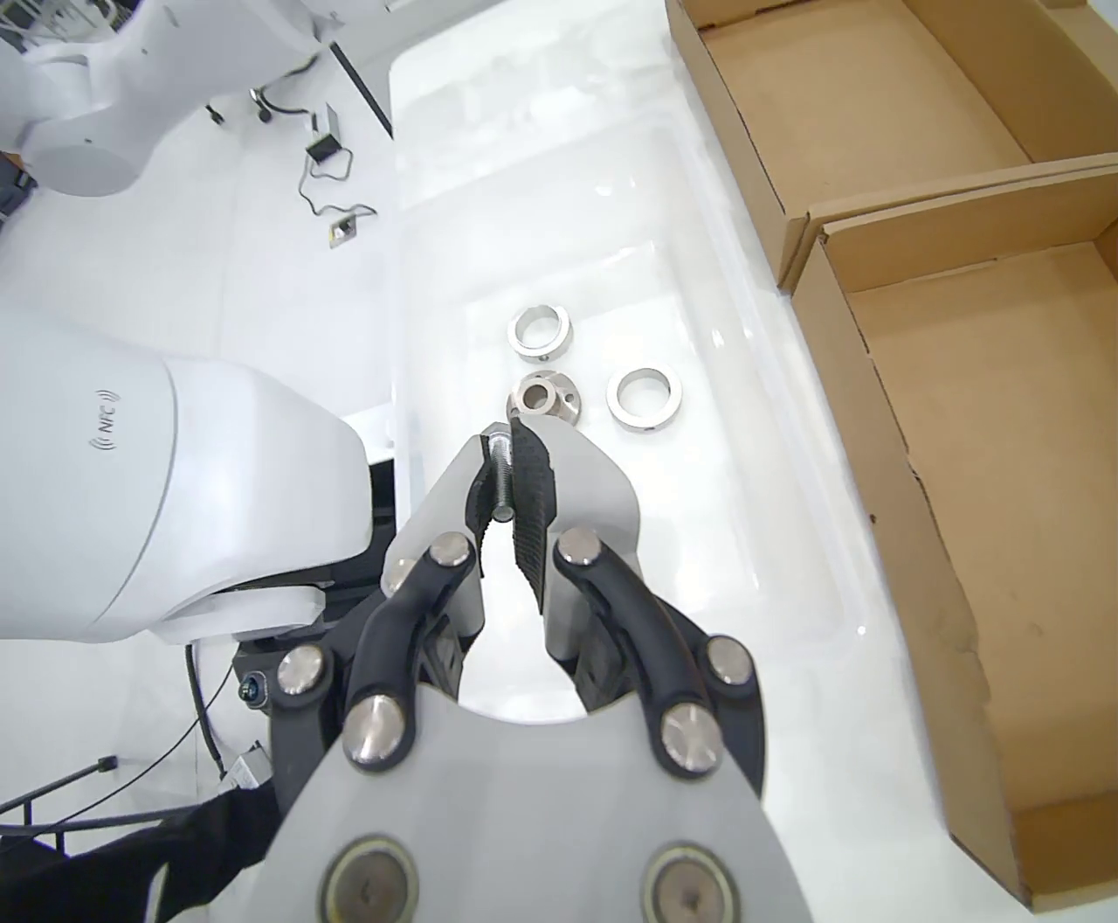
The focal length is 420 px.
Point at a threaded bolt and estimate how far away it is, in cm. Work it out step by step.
Location: (499, 440)
Opposite edges: (498, 432), (503, 522)
Size in the image = √((503 − 498)² + (522 − 432)²) = 90 px
Physical size ≈ 2.7 cm
Distance from the camera = focal length × physical size / size in the image = 420 × 2.7 / 90 = 12.6 cm
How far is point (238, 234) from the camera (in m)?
1.722
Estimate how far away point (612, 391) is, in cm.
28.9
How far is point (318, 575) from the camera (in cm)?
39.3
